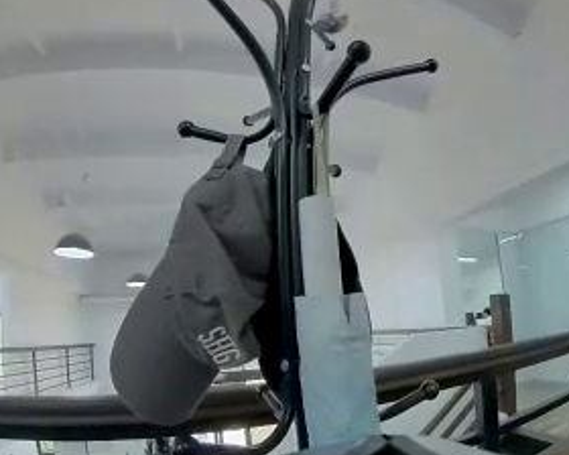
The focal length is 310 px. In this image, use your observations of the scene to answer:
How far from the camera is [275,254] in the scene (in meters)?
0.315

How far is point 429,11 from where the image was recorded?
221.4 centimetres

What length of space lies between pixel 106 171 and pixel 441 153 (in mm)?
4677

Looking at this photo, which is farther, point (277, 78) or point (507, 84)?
point (507, 84)

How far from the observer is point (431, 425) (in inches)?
76.39

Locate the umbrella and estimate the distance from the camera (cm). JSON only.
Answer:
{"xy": [334, 336], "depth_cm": 21.5}

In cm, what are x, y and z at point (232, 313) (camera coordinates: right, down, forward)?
(-4.4, 6.8, 24.9)

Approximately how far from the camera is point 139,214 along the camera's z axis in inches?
222.56

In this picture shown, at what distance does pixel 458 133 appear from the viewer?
9.613ft

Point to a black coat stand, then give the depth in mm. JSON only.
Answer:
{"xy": [291, 143], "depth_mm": 353}

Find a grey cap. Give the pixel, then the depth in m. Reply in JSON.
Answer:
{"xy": [198, 319], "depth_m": 0.258}

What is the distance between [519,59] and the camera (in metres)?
2.102

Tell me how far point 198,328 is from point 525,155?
2763 mm

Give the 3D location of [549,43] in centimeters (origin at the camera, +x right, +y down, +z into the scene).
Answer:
(198.3, -164.9, 176.3)

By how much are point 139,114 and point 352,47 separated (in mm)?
4266

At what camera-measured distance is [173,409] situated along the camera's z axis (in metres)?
0.271

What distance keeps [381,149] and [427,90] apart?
126.3 cm

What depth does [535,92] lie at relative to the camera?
191.5 centimetres

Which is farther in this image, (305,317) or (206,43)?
(206,43)

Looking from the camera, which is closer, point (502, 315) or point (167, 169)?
point (502, 315)
